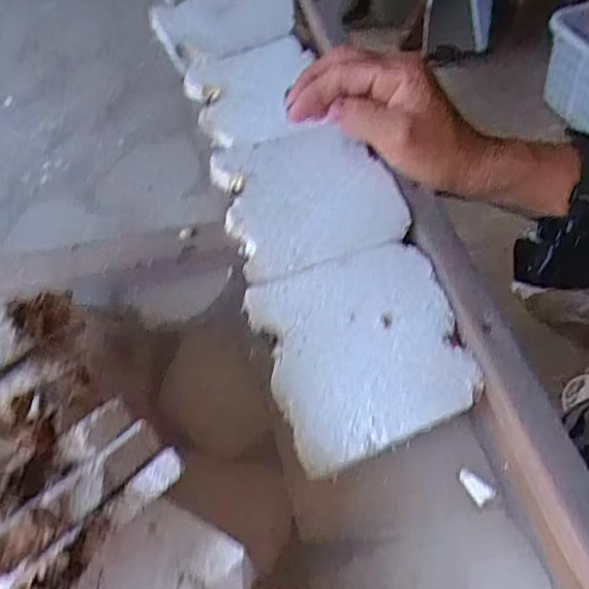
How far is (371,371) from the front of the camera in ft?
1.054

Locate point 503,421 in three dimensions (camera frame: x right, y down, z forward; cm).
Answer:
(10.5, 6.4, 31.1)

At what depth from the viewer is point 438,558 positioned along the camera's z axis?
0.311 meters

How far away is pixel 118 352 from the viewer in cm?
36.4

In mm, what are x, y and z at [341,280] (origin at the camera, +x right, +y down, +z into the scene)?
(27, -8, 349)

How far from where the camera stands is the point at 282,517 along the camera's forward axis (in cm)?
32.6

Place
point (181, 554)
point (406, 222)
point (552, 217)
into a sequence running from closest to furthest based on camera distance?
point (181, 554) → point (406, 222) → point (552, 217)

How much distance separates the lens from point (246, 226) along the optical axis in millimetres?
369

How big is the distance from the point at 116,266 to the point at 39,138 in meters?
0.136

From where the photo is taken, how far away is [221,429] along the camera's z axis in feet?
1.179

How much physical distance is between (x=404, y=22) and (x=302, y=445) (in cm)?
188.9

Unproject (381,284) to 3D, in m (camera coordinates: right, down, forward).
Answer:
(0.049, -0.006, 0.348)

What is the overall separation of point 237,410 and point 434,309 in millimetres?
129

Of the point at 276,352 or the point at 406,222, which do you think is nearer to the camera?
the point at 276,352

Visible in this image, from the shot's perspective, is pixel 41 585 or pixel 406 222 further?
pixel 406 222

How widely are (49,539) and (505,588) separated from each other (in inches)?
8.36

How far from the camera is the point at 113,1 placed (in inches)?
22.44

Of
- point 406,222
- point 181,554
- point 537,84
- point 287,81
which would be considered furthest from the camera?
point 537,84

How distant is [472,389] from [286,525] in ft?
0.393

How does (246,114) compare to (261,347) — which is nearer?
(261,347)

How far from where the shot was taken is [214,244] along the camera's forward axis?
37.6cm

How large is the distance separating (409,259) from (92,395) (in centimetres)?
18.9

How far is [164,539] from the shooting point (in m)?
0.266
